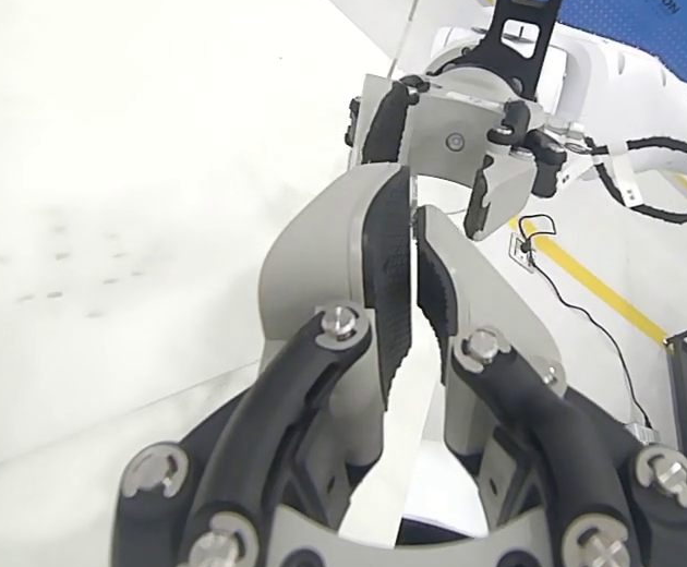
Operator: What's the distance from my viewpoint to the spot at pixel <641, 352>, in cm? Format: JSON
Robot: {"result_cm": 192.9}
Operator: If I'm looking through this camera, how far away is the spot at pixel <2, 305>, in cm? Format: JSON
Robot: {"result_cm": 30.0}
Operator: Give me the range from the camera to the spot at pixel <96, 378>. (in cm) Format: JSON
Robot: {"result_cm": 31.3}
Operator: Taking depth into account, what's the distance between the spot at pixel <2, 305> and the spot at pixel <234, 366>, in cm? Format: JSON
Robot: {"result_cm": 13.2}
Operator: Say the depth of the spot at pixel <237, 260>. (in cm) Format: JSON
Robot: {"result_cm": 39.0}
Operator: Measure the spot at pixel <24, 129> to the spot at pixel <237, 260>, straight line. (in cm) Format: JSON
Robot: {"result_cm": 15.6}
